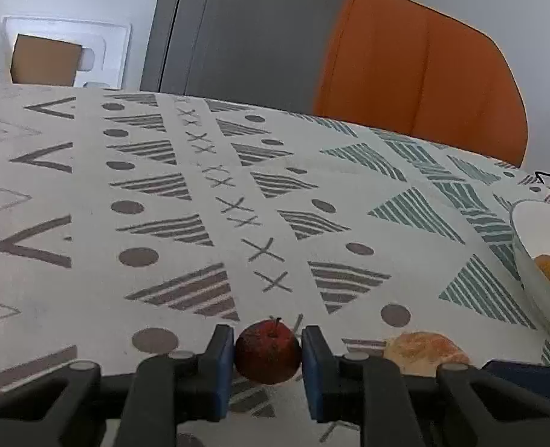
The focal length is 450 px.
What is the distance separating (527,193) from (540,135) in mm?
688

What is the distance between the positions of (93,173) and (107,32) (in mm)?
1326

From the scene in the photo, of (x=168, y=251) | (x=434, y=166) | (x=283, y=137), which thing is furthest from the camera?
(x=434, y=166)

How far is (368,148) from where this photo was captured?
413 millimetres

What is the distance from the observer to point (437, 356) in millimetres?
186

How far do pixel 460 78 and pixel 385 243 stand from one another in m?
0.623

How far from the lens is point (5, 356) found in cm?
14.0

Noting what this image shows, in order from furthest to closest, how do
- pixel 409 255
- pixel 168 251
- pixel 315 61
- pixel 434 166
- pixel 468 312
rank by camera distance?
pixel 315 61
pixel 434 166
pixel 409 255
pixel 468 312
pixel 168 251

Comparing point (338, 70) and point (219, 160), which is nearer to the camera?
point (219, 160)

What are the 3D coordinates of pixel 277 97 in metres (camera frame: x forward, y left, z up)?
(1.672, -0.008, 0.477)

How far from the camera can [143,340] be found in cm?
16.8

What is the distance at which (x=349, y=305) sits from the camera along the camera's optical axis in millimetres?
221

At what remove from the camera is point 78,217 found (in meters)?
0.217

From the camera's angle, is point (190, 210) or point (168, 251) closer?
point (168, 251)

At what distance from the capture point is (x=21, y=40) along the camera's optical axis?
1.230 metres

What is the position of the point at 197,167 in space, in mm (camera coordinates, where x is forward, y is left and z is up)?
(294, 51, 37)

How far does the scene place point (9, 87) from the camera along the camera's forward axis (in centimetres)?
33.0

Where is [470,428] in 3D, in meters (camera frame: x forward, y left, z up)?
(0.068, -0.034, -0.036)

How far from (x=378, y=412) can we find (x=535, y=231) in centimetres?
31.0

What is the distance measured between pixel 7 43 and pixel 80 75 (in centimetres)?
29.1

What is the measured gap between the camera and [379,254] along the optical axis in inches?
10.26

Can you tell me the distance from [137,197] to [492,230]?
0.278 metres

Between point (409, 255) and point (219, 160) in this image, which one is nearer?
point (409, 255)
